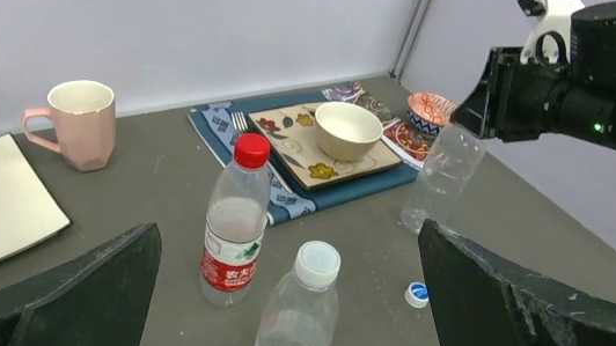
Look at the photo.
[request] in the photo, which way should the gripper shift sideways to get in line with the white-capped bottle at pixel (300, 311)?
(A) left
(B) right
[reply] B
[request] Could you check whether the red cap at pixel (251, 147) is right or left of the gripper in this image?
(A) right
(B) left
[reply] B
[request] Will the fingertips stop short of the white-capped bottle at pixel (300, 311) if the gripper is pushed forward 100 mm?
(A) Yes
(B) No
[reply] B
[request] Is it true that advancing the gripper 400 mm would make its fingertips overshoot the red cap at pixel (251, 147)?
(A) No
(B) Yes
[reply] B
[request] Is the white-capped bottle at pixel (300, 311) located up or down from the red cap at pixel (251, 147), as seen in the picture?
(A) up
(B) down
[reply] B
